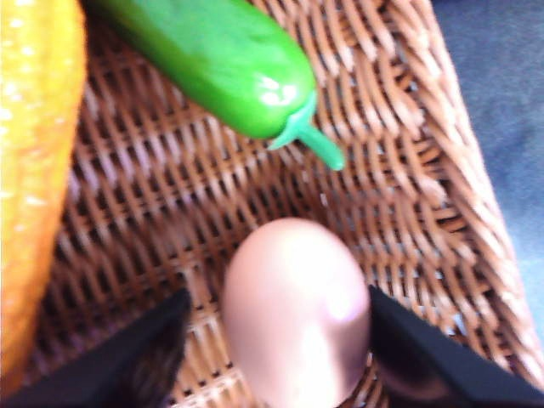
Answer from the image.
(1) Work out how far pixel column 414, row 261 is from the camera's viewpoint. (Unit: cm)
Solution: 12.5 centimetres
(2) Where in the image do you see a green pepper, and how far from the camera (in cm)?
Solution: column 217, row 59, 10.4 centimetres
